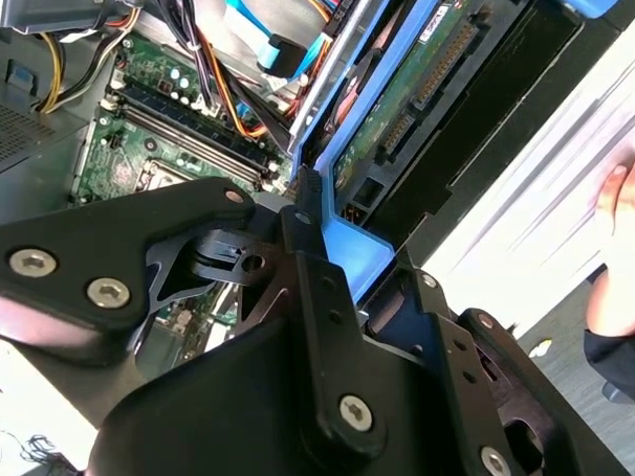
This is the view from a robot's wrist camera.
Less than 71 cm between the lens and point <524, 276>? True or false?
true
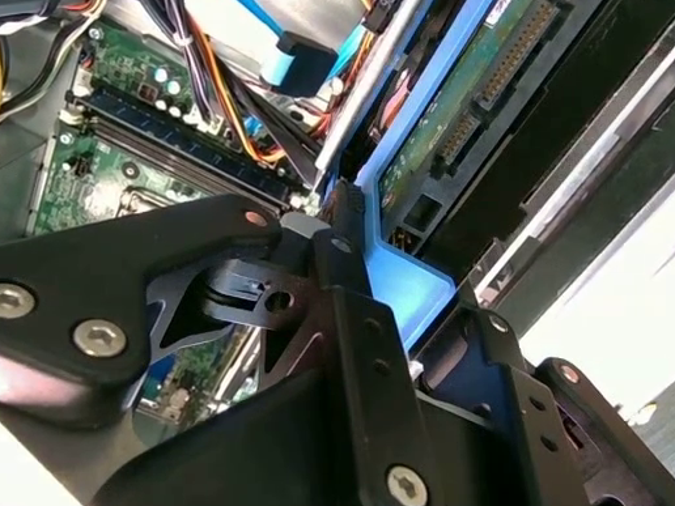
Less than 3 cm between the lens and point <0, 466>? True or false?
false
